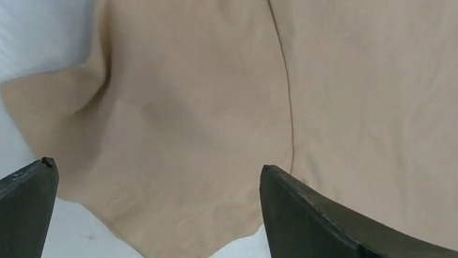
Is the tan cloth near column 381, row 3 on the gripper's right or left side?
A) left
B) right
B

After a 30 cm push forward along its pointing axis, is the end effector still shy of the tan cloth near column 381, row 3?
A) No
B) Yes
A

